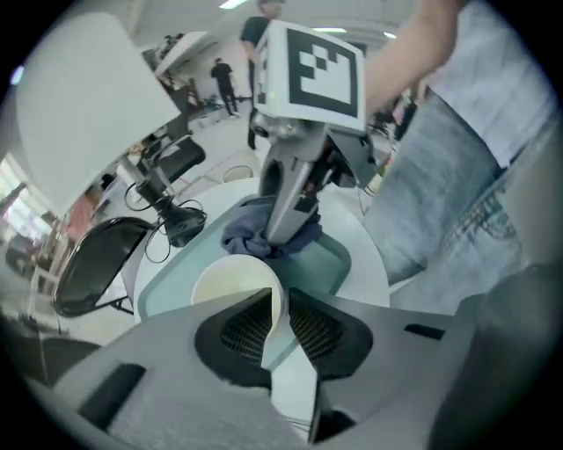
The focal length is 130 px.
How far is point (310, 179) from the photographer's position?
10.7 centimetres

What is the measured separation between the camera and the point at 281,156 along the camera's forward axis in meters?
0.116

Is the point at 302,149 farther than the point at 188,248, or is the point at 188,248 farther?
the point at 188,248

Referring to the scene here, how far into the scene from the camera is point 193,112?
2.730 metres

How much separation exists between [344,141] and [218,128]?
351.1cm

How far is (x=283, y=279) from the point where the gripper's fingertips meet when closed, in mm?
86

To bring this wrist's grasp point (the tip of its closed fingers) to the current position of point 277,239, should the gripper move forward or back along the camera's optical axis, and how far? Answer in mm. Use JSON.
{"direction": "forward", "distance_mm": 28}

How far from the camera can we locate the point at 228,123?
8.613 ft

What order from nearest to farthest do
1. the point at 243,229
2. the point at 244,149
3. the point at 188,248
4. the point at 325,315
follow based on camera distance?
the point at 325,315 → the point at 243,229 → the point at 188,248 → the point at 244,149

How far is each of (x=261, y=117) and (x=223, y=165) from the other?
1.783 meters

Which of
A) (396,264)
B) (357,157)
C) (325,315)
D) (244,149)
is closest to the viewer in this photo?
(325,315)

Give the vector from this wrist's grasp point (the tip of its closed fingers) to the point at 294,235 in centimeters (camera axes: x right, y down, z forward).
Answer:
(0.9, -4.0, 5.2)

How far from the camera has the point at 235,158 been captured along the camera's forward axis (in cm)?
165.8

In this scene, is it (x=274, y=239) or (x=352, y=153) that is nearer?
(x=352, y=153)

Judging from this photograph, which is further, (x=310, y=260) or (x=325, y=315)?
(x=310, y=260)

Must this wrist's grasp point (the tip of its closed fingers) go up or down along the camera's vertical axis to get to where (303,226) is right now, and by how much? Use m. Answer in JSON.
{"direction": "up", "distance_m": 0.050}

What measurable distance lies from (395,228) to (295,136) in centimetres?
18.8

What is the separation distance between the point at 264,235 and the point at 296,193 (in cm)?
5.9

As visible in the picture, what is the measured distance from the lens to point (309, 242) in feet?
0.570

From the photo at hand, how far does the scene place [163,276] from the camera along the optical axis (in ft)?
0.631

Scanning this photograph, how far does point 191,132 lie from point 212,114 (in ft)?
9.802

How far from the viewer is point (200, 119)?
2397mm

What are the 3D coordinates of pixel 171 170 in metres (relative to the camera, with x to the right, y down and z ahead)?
(-0.835, -0.414, 0.814)

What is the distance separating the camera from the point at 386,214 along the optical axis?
17.4cm

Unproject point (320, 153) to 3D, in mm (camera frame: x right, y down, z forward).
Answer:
(26, -47, 80)

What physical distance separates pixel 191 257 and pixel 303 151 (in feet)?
0.826

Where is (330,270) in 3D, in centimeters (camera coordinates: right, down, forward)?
(7.7, 7.2, 19.3)
